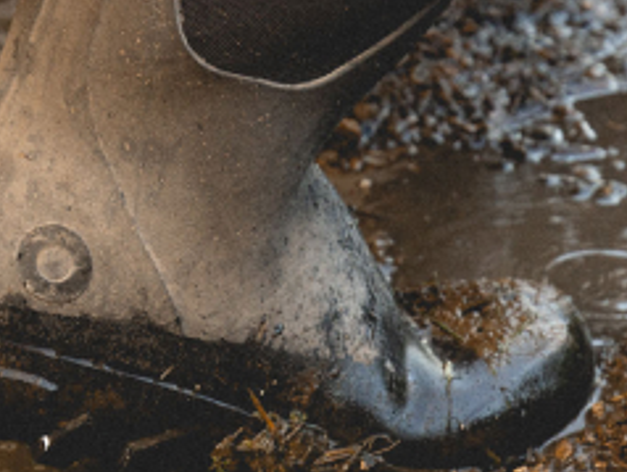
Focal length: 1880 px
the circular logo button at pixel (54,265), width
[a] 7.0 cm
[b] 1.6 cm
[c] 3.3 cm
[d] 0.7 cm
c
